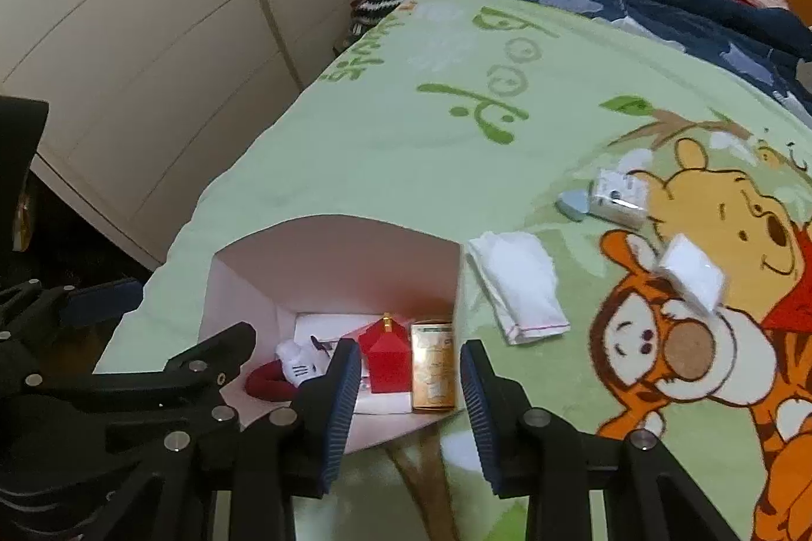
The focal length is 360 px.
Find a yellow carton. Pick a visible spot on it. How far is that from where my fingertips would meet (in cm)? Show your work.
Where the fingertips would meet: at (411, 352), depth ~ 12.9 cm
Yellow carton: at (433, 363), depth ~ 31.7 cm
Ahead = object depth - fingertip depth = 31.7 - 12.9 = 18.8 cm
Right of the fingertips ~ 2.2 cm
Down from the fingertips ~ 6.4 cm
Total distance = sqrt(ahead**2 + right**2 + down**2) = sqrt(18.8**2 + 2.2**2 + 6.4**2) = 20.0 cm
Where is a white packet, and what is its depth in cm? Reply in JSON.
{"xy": [692, 275], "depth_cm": 32.4}
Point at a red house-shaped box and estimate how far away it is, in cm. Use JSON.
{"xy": [384, 361], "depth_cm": 30.9}
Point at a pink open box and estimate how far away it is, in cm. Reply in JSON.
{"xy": [250, 281], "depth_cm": 30.5}
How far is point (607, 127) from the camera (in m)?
0.478
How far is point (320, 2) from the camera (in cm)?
117.0
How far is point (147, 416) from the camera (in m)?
0.073
